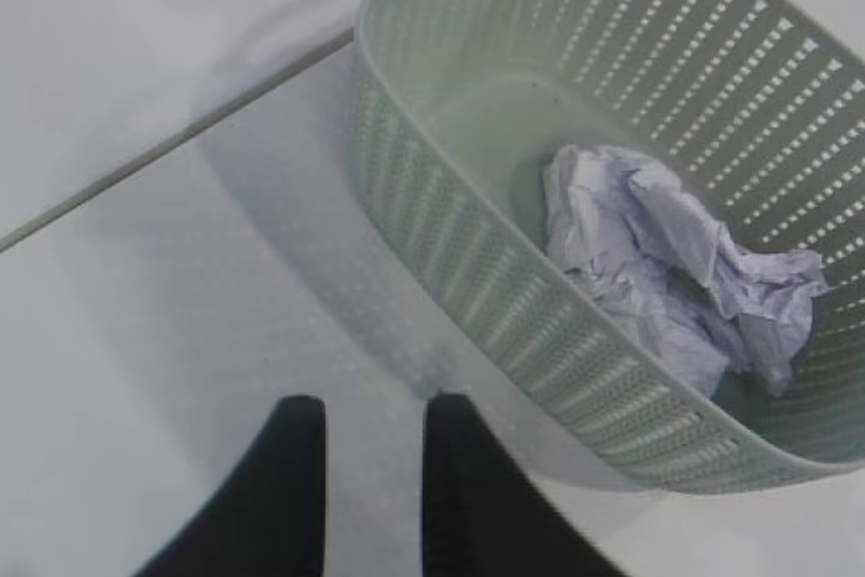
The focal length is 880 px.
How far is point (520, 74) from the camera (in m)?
0.406
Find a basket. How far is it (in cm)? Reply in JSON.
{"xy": [450, 211], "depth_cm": 27.6}
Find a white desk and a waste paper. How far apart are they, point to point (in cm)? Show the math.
White desk: pixel (56, 367), depth ≈ 30.7 cm
Waste paper: pixel (675, 277), depth ≈ 34.4 cm
Gap in the image plane ≈ 22.9 cm
Depth gap = 34.4 - 30.7 = 3.7 cm
Total distance = √(gap in the image plane² + depth gap²) = √(22.9² + 3.7²) = 23.2 cm
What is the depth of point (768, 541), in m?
0.323
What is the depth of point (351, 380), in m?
0.325
